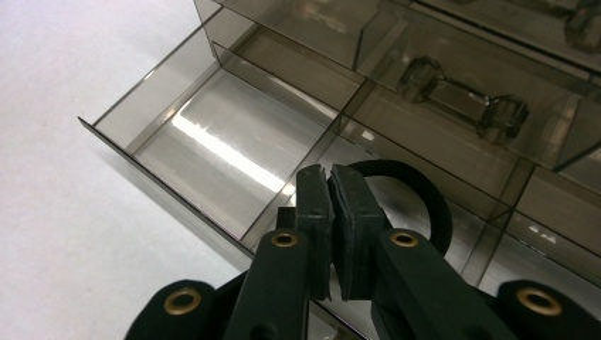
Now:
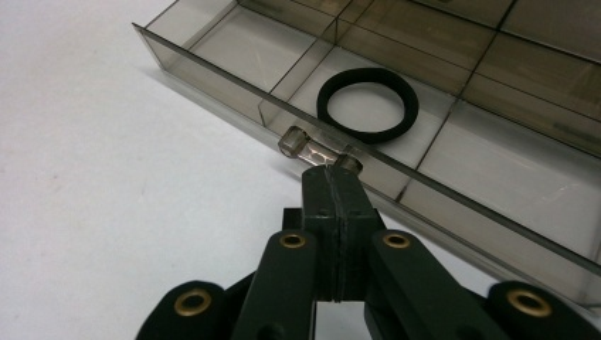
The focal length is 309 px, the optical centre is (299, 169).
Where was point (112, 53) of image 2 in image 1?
[66, 125]
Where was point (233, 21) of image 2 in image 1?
[215, 89]
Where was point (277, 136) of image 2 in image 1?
hidden
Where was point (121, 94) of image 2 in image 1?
[72, 188]
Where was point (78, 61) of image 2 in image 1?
[23, 136]
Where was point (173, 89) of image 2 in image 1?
[137, 186]
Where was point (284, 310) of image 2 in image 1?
on the gripper
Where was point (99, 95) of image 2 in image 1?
[45, 189]
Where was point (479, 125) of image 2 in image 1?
[515, 261]
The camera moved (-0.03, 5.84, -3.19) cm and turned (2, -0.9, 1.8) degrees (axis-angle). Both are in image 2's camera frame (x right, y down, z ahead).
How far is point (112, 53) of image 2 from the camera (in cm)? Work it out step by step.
Match in image 1: (66, 125)
Lens distortion: small
With the camera's turn undone = (66, 125) rotated by (-2, 0.9, -1.8) degrees = (73, 144)
Disparity in y = 144 − 53 = 91 px
Pixels from centre = 144 − 169 = -25 px
Depth = (focal length × move down − pixels from centre × move ahead) / disparity = (309 × 5.84 − (-25) × (-3.19)) / 91 = (1804.56 − 79.75) / 91 = 1724.81 / 91 = 19.0 cm
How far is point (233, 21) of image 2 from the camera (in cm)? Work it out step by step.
Match in image 1: (215, 89)
Lens distortion: small
With the camera's turn undone = (215, 89) rotated by (-2, 0.9, -1.8) degrees = (219, 103)
Disparity in y = 103 − 21 = 82 px
Pixels from centre = 103 − 169 = -66 px
Depth = (focal length × move down − pixels from centre × move ahead) / disparity = (309 × 5.84 − (-66) × (-3.19)) / 82 = (1804.56 − 210.54) / 82 = 1594.02 / 82 = 19.4 cm
